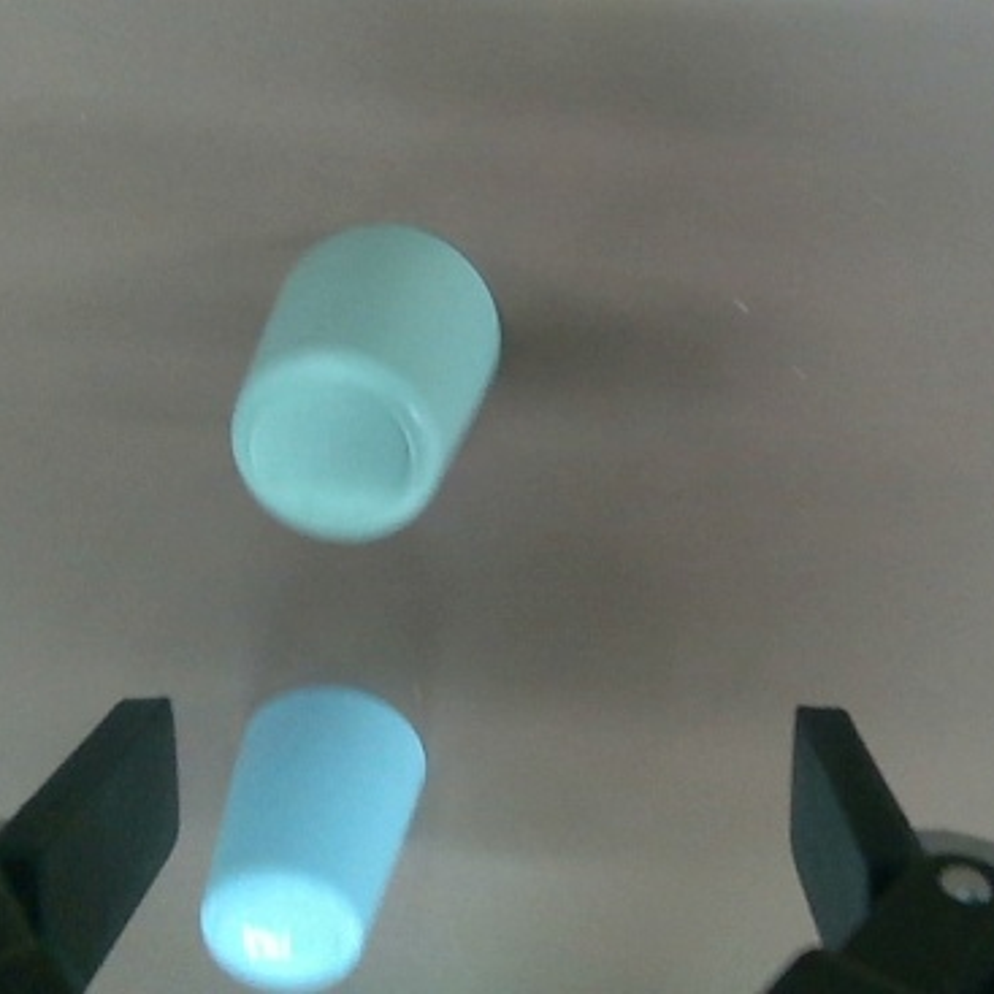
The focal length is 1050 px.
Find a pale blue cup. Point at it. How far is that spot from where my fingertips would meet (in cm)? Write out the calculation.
Where the fingertips would meet: pixel (495, 729), depth ≈ 16.4 cm
Pale blue cup: pixel (375, 364), depth ≈ 26.6 cm
Forward = object depth - fingertip depth = 26.6 - 16.4 = 10.2 cm
Right of the fingertips ≈ -3.7 cm
Down from the fingertips ≈ -5.6 cm
Distance = sqrt(forward^2 + right^2 + down^2) = sqrt(10.2^2 + (-3.7)^2 + (-5.6)^2) = 12.2 cm
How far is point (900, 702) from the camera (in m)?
0.412
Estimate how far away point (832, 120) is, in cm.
32.1
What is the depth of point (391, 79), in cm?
31.8
